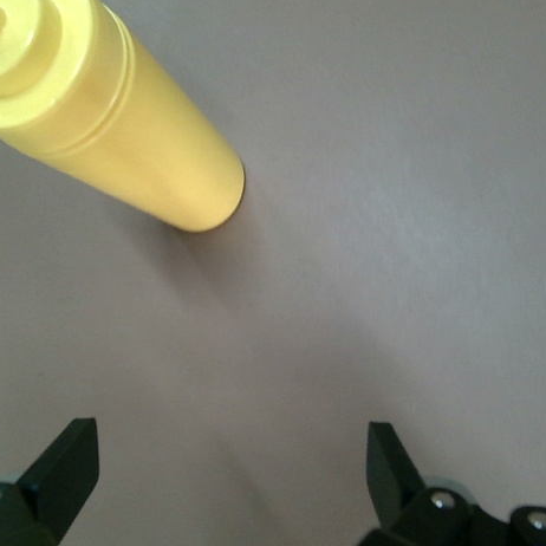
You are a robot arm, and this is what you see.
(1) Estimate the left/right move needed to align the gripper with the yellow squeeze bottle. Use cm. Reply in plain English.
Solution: The left/right displacement of the yellow squeeze bottle relative to the tool tip is 5.0 centimeters to the left.
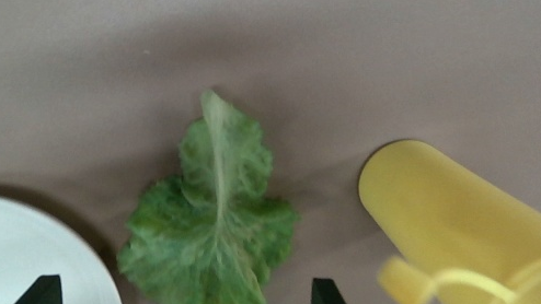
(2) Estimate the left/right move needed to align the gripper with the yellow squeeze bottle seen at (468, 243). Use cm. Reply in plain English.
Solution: The left/right displacement of the yellow squeeze bottle seen at (468, 243) relative to the tool tip is 12.3 centimeters to the right.
